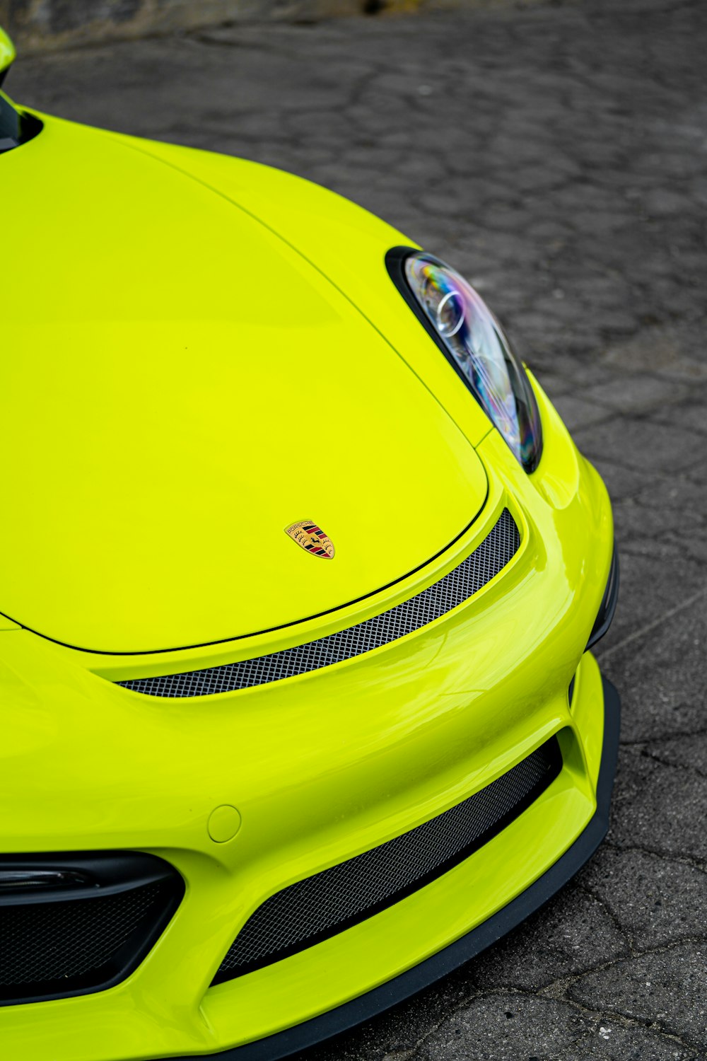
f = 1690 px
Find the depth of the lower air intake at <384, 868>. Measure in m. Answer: About 2.53 m.
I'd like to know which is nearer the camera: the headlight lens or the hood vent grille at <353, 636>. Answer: The hood vent grille.
